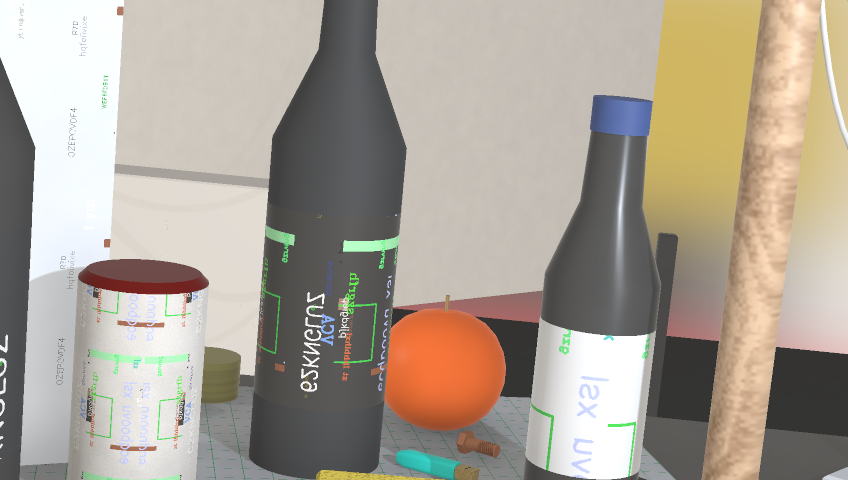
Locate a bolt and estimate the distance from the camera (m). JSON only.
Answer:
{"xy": [476, 445], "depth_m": 0.937}

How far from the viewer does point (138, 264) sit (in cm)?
80.9

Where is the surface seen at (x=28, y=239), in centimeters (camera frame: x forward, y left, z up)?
(73.7, 18.7, 0.0)

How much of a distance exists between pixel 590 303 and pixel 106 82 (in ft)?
0.926

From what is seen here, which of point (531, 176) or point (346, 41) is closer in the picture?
point (346, 41)

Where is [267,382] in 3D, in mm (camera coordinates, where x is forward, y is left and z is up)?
(875, 88, -80)

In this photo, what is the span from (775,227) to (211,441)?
14.80 inches

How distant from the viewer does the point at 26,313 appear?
2.450 feet

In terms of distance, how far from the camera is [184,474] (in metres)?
0.798

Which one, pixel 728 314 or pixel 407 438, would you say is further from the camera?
pixel 407 438

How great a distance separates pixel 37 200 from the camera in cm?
82.4

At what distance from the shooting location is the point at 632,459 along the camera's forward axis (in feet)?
2.619

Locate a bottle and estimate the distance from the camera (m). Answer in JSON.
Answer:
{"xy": [598, 314], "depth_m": 0.775}

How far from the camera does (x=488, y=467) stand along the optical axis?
921mm

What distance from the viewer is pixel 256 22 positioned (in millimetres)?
4805

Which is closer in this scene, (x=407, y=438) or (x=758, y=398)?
(x=758, y=398)

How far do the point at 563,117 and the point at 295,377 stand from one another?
5062mm

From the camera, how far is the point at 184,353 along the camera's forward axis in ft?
2.565

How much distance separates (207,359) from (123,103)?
3.635 metres
